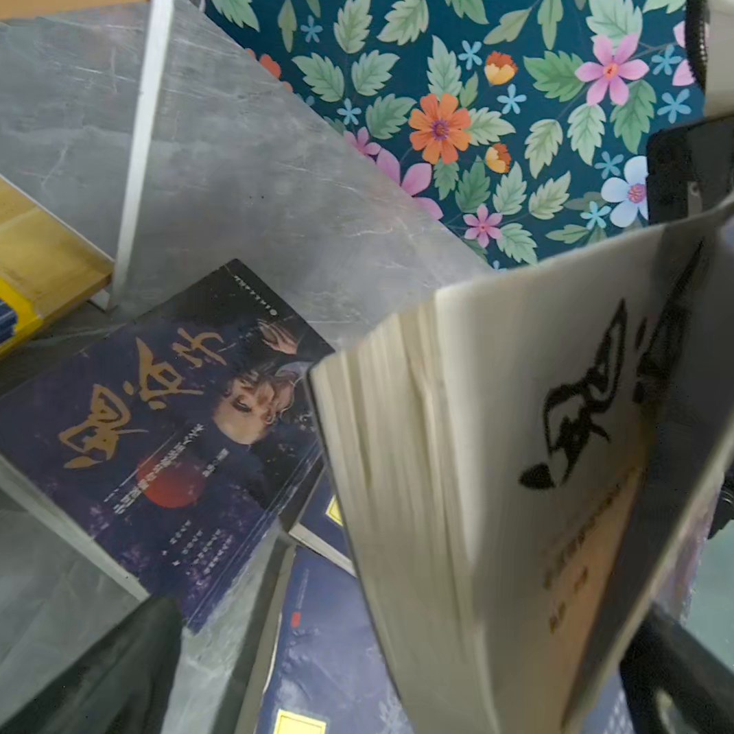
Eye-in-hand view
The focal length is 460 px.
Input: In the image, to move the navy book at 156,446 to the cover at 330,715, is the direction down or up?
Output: down
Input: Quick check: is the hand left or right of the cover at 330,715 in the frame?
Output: right
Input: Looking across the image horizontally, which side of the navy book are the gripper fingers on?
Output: right
